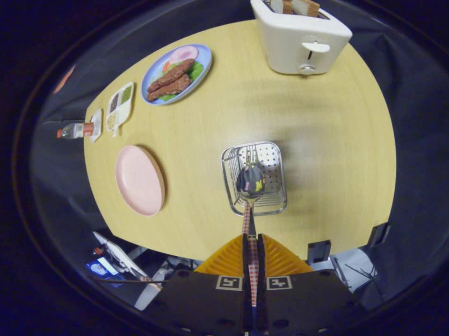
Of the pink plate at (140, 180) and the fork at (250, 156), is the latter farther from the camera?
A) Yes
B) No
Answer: B
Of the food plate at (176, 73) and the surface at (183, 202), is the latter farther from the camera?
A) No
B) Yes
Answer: B
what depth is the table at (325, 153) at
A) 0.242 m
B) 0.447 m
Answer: A
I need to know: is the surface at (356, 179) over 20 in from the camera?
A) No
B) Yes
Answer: A
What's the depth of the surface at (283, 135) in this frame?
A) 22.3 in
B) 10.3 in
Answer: B
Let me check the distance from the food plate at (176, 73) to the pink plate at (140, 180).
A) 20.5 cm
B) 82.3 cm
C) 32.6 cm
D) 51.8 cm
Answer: C
